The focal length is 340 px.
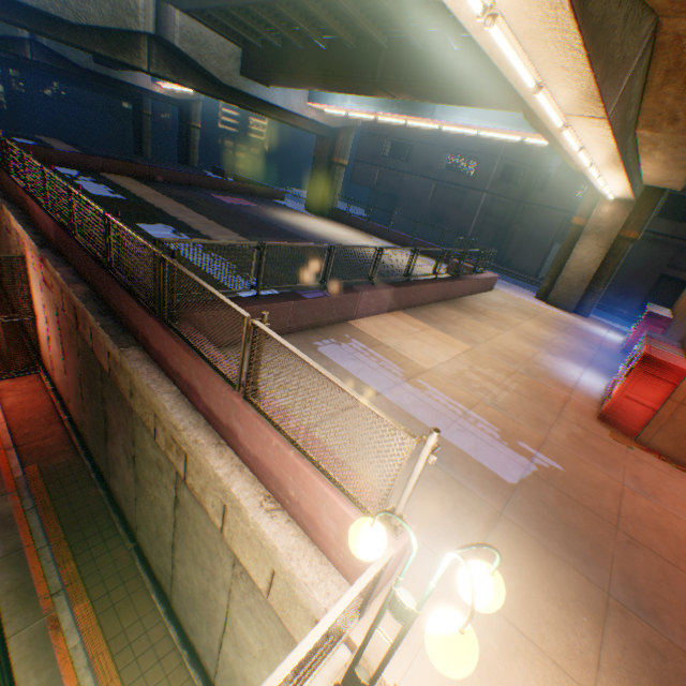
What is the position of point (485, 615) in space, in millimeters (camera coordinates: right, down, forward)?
(1618, 3108, 3908)

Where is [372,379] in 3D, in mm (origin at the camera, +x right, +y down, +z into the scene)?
(681, 855, 7930)

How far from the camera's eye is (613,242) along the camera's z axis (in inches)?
726

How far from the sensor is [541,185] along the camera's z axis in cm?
3098

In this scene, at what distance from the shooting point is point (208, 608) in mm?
6562

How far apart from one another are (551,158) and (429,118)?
56.5ft

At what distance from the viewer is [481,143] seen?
1246 inches

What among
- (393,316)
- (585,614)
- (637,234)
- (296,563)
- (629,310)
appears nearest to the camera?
(296,563)

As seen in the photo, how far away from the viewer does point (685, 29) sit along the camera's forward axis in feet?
20.2

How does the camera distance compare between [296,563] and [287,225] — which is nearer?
[296,563]

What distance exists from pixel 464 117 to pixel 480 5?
1638 cm

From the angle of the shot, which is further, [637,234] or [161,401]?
[637,234]

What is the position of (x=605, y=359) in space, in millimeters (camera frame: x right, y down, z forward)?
(10470, 664, 13703)

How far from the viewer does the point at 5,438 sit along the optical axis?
37.0 feet

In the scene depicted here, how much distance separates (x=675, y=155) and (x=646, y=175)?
14.0ft

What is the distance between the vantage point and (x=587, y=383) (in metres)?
11.0

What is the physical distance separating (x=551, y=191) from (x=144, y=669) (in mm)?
36439

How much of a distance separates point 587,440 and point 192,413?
8468 mm

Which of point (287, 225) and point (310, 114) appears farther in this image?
point (310, 114)

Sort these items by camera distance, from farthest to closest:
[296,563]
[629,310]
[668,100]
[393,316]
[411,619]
1. [629,310]
2. [393,316]
3. [668,100]
4. [296,563]
5. [411,619]

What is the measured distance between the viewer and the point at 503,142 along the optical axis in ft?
100

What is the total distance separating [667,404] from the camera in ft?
25.7

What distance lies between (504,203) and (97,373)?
35.6m
